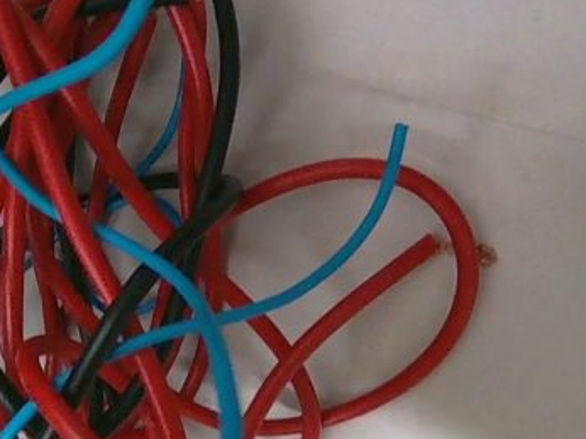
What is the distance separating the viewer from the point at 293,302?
0.406 ft

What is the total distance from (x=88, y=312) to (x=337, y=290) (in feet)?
0.14

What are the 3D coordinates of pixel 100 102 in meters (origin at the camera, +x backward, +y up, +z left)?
(-0.140, 0.025, 0.041)

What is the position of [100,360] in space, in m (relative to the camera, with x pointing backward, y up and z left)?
(-0.081, -0.018, 0.024)

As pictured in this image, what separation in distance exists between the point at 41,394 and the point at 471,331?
0.226ft

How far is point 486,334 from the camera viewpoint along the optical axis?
11.0cm

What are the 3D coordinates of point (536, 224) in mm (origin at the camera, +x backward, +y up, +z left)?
(-107, -1, -36)

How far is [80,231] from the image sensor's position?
0.08 meters

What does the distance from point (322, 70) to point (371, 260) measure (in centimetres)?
3.4

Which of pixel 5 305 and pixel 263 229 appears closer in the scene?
pixel 5 305

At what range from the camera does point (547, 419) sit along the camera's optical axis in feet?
0.35

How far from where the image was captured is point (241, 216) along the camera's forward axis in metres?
0.13

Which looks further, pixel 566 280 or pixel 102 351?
pixel 566 280

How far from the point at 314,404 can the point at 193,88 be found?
5.7 centimetres

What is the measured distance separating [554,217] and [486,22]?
0.103ft

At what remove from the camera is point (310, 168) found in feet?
0.38

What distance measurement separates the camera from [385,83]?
0.381ft

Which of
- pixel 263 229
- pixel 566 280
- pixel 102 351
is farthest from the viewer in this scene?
pixel 263 229

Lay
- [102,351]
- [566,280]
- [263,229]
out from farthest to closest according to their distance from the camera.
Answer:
[263,229], [566,280], [102,351]

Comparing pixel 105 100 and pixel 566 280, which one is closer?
pixel 566 280

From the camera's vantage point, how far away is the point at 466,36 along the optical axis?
4.36 inches

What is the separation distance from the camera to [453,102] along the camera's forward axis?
0.11 meters

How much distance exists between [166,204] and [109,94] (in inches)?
1.11
